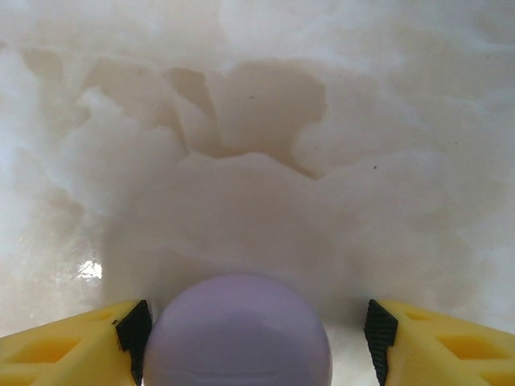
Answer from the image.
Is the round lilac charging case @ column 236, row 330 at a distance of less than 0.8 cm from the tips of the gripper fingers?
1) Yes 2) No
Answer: 2)
